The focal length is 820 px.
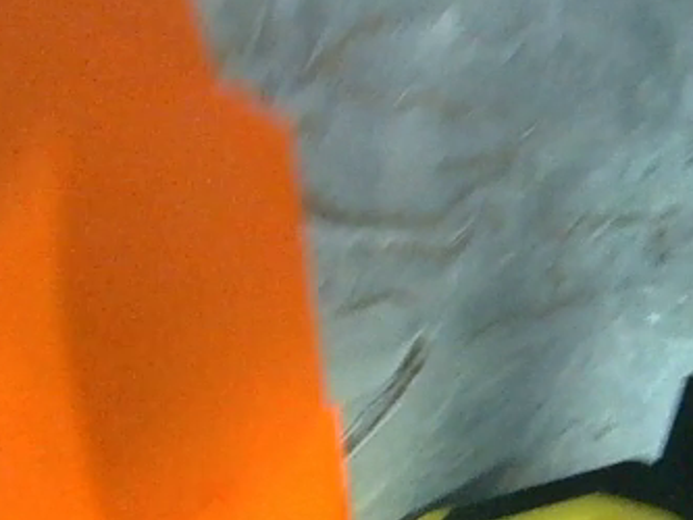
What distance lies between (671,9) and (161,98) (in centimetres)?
13.6

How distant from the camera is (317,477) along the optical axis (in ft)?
0.386

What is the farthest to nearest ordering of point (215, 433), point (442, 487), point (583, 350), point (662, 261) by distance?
1. point (662, 261)
2. point (583, 350)
3. point (442, 487)
4. point (215, 433)

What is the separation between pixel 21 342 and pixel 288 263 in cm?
3.7

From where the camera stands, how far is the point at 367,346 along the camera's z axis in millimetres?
122

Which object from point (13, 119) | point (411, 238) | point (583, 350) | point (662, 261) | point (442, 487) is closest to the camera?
point (13, 119)

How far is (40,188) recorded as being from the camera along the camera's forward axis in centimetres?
7.6

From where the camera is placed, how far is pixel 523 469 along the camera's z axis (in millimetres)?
170

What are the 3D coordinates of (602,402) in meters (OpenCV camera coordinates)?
(0.060, 0.033, 0.195)

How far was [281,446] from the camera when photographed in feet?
0.362

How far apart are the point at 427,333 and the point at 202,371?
4.7cm

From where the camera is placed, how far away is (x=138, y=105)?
83 mm

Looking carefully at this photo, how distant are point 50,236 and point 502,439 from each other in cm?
10.8

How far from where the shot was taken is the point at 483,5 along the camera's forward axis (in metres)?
0.128

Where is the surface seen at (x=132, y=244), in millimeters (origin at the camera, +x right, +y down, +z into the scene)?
(-23, -2, 86)

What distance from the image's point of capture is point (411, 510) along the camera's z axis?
5.52 inches

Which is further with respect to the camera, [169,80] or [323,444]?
[323,444]

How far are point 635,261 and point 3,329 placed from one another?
0.503 feet

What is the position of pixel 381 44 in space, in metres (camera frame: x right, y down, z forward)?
(0.005, -0.029, 0.112)

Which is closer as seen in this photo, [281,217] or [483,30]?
[281,217]

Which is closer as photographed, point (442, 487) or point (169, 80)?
point (169, 80)

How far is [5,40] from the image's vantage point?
0.071m

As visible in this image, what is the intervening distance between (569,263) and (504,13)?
0.056m
